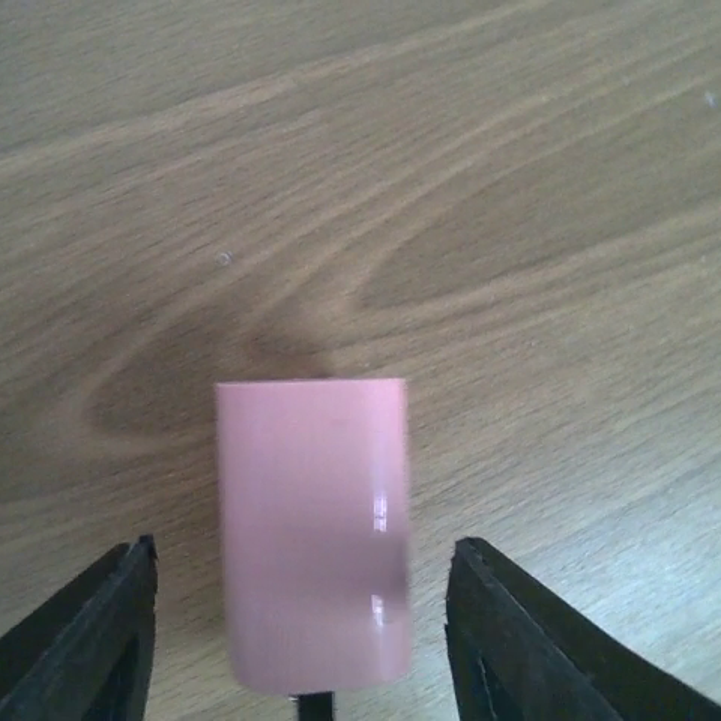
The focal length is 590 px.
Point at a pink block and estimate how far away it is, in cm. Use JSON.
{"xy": [313, 451], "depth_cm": 9.0}
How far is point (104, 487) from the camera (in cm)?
11.6
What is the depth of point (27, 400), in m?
0.12
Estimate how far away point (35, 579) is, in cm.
11.4
